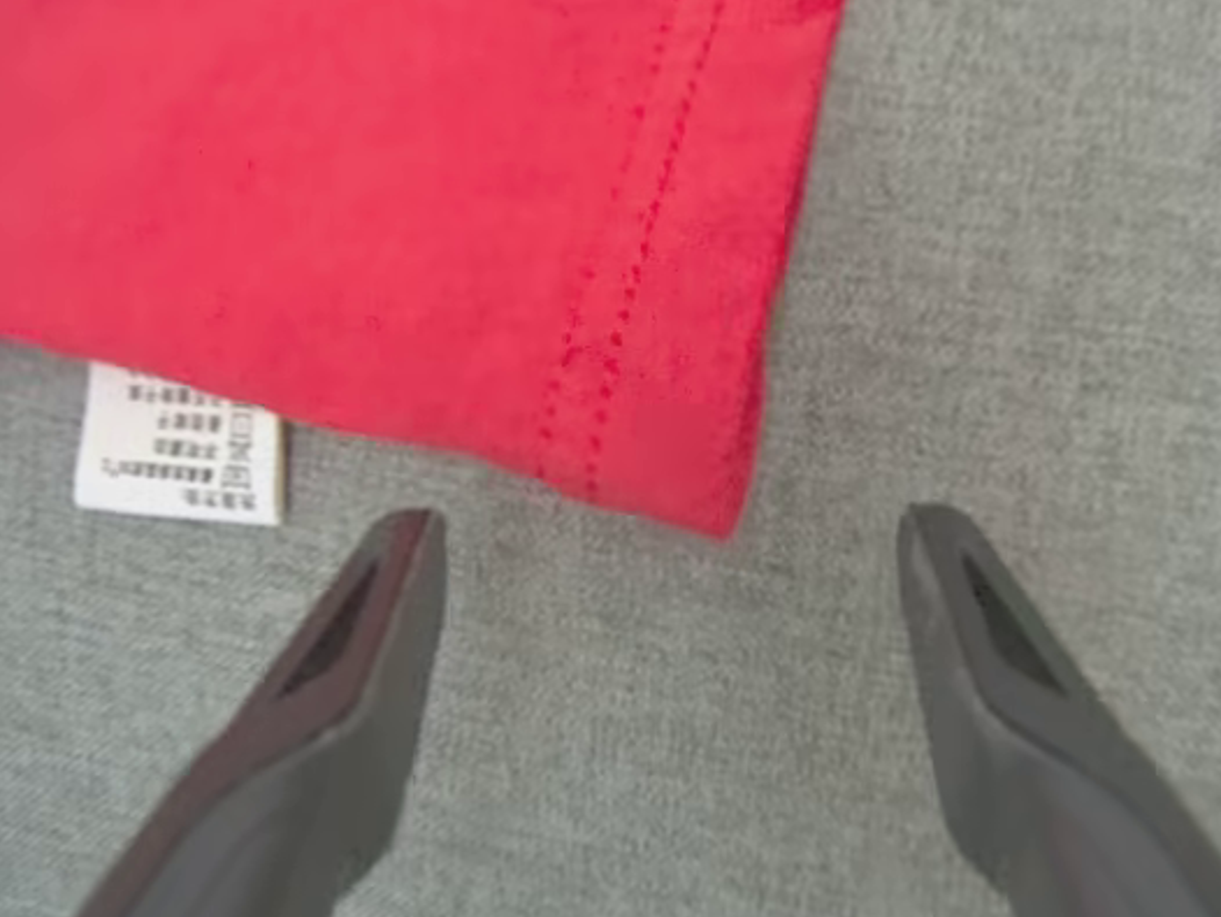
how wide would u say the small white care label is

I'd put it at 1.4 cm.

